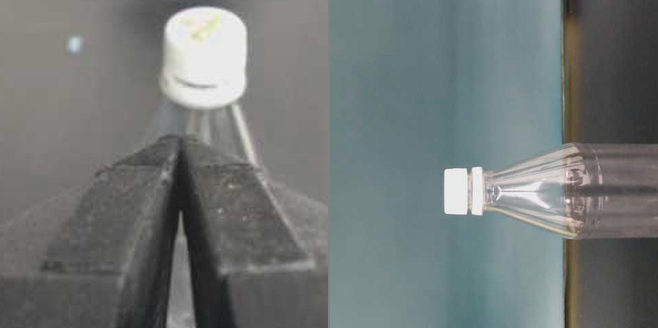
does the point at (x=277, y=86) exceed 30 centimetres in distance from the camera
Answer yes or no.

yes

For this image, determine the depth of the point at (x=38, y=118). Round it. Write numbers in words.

fifty-five centimetres

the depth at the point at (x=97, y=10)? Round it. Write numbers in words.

sixty-six centimetres

